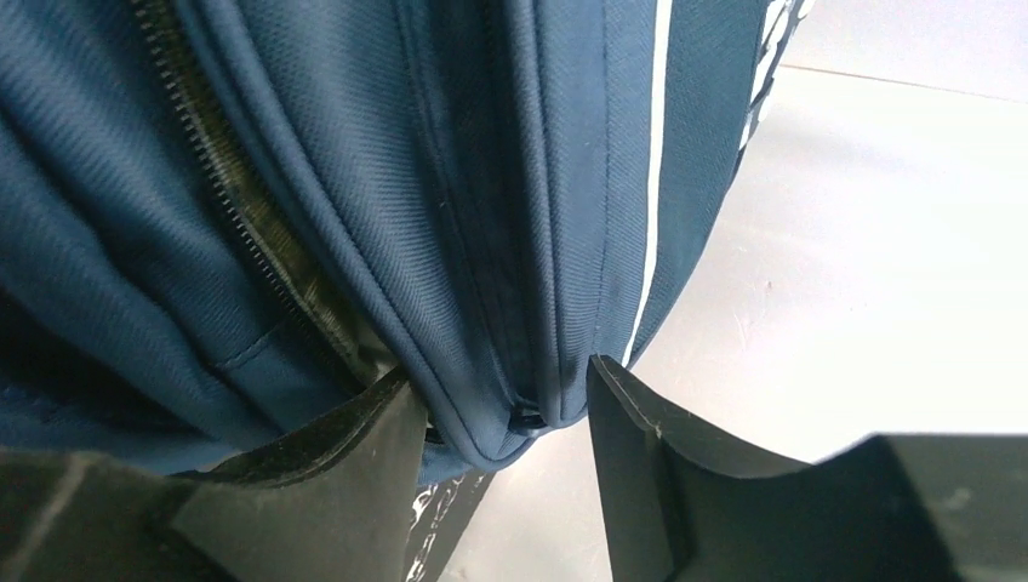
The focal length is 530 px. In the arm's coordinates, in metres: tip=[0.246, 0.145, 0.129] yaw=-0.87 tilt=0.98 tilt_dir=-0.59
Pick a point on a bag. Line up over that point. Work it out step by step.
Bag: pixel (337, 190)
Where the gripper would land: (508, 363)
Gap right in the picture: about -0.038 m
Gap up in the picture: about 0.066 m
Picture right, in the arm's axes = (cos(yaw), sin(yaw)) = (cos(-0.87), sin(-0.87)) = (0.645, -0.764)
Picture up, in the arm's axes = (-sin(yaw), cos(yaw)) = (0.764, 0.645)
Move = gap right * picture right + gap up * picture up = -0.038 * (0.645, -0.764) + 0.066 * (0.764, 0.645) = (0.026, 0.072) m
Target = tip + move = (0.246, 0.145) + (0.026, 0.072) = (0.272, 0.217) m
Distance to move = sqrt(0.026^2 + 0.072^2) = 0.077 m
Lined up already (within 0.02 m)? 0.077 >= 0.02, so no
